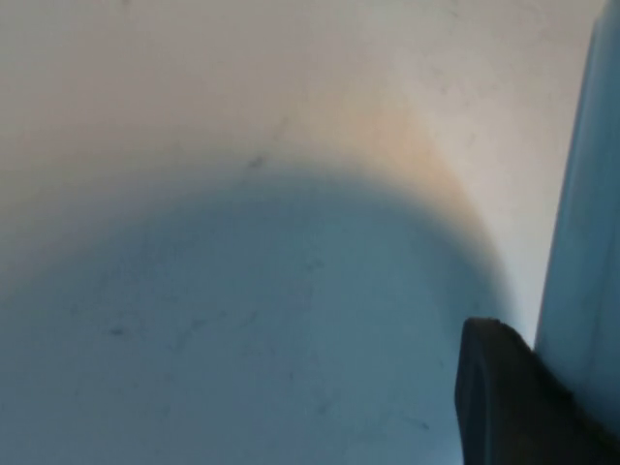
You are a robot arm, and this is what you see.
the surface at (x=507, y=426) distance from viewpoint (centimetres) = 7.2
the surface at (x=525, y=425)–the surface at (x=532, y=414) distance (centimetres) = 0.4
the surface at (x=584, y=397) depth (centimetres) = 9.4
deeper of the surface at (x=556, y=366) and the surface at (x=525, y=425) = surface at (x=556, y=366)
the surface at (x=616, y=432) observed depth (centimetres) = 8.5
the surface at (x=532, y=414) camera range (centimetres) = 7.5
